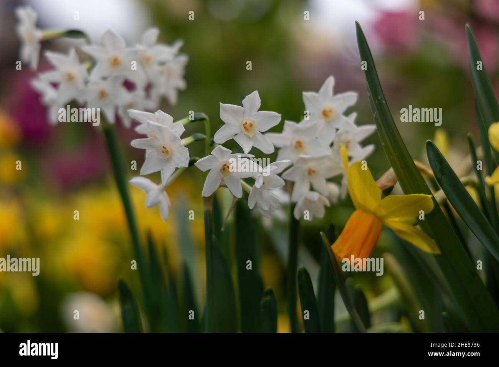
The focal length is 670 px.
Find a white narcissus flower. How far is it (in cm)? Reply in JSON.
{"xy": [226, 171], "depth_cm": 29.3}
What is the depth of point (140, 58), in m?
0.36
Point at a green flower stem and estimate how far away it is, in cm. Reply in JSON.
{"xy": [123, 193], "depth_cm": 38.4}
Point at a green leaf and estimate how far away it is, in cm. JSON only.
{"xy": [245, 274], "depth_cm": 36.6}
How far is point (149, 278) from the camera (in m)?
0.40
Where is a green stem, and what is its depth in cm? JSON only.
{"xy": [293, 271], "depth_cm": 35.8}
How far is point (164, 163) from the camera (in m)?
0.30
